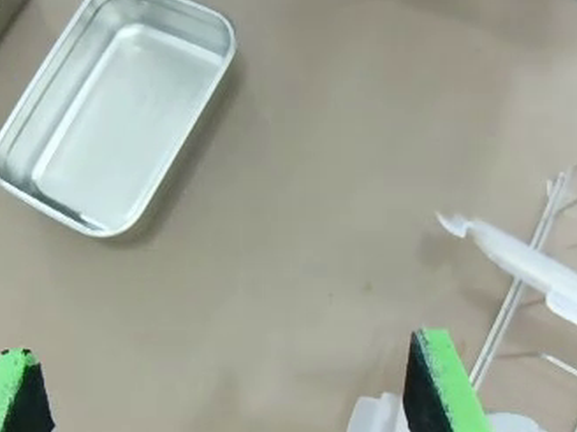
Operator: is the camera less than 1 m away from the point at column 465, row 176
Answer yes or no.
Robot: Yes
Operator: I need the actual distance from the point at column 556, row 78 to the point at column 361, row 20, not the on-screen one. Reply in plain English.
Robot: Straight-line distance, the point at column 556, row 78 to the point at column 361, row 20: 0.166 m.
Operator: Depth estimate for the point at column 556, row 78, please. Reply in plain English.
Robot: The distance from the camera to the point at column 556, row 78 is 0.481 m.
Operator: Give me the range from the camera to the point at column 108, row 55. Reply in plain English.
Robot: The camera is separated from the point at column 108, row 55 by 0.500 m.
